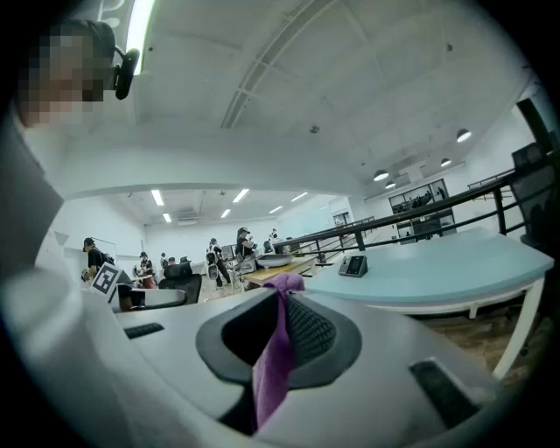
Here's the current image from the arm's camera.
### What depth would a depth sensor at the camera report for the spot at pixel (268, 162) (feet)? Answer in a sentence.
Looking through the camera, the spot at pixel (268, 162) is about 8.9 feet away.

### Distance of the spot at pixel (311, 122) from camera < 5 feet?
No

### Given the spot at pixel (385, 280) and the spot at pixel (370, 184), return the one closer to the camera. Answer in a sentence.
From the camera's viewpoint, the closer of the spot at pixel (385, 280) and the spot at pixel (370, 184) is the spot at pixel (385, 280).

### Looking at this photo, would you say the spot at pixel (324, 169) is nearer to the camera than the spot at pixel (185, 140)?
No

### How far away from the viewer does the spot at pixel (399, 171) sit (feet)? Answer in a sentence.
The spot at pixel (399, 171) is at a depth of 13.9 feet.

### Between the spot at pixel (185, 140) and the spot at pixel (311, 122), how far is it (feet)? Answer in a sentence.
A string stretched from the spot at pixel (311, 122) to the spot at pixel (185, 140) would measure 8.6 feet.

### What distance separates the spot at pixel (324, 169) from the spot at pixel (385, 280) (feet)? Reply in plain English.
Straight-line distance, the spot at pixel (324, 169) to the spot at pixel (385, 280): 12.6 feet.

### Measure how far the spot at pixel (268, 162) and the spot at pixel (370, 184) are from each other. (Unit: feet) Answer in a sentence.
As the crow flies, the spot at pixel (268, 162) to the spot at pixel (370, 184) is 16.9 feet.

